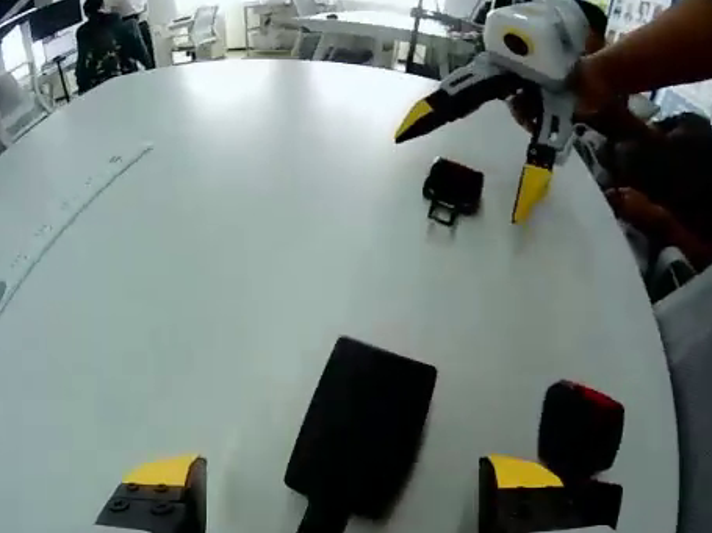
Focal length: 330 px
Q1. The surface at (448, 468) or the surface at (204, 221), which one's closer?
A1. The surface at (448, 468)

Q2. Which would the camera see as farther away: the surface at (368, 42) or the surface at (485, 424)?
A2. The surface at (368, 42)

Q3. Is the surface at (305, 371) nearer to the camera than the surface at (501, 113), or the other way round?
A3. The surface at (305, 371)

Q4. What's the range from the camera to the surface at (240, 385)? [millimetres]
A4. 157mm

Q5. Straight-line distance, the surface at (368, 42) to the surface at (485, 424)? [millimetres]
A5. 2830mm

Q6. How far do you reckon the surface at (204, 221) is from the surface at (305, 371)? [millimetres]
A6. 146mm

